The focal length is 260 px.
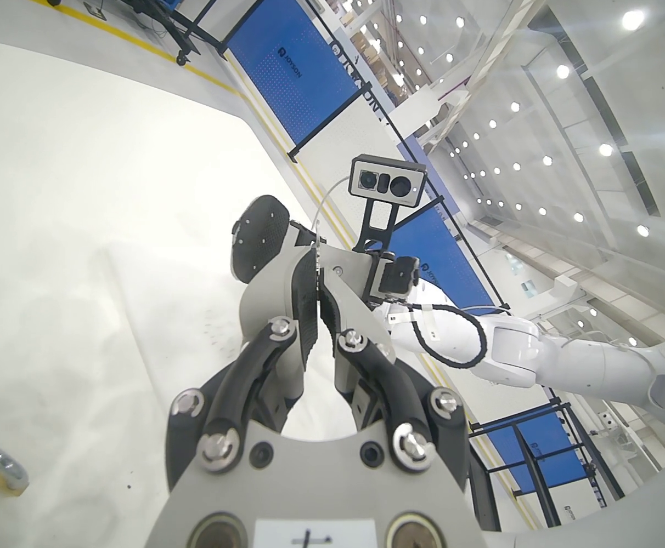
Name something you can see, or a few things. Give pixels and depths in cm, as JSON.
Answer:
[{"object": "blue panels", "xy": [289, 60], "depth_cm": 277.3}, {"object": "white label", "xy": [314, 541], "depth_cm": 4.8}]

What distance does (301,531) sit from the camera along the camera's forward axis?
4.9 cm

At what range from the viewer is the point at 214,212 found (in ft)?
1.274

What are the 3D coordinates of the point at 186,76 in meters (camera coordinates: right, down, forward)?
(-1.157, -1.569, 1.958)

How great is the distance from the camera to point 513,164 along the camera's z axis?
5428mm

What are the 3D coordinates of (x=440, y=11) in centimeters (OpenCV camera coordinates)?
(188.3, -456.3, 427.5)

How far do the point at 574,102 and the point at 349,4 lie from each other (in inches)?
180.39

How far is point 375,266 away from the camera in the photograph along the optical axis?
21.9 centimetres

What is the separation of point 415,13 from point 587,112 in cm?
372.9

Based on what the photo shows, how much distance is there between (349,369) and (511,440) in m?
5.438

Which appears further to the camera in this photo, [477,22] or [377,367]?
[477,22]

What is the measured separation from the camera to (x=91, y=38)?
1252 mm

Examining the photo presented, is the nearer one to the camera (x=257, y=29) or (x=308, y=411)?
(x=308, y=411)

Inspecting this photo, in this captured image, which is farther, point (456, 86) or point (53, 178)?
point (456, 86)

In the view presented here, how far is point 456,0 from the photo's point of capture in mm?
3829

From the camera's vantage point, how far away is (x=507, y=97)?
443.9 cm

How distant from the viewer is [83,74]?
287 mm

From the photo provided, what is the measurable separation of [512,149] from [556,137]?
1158 millimetres
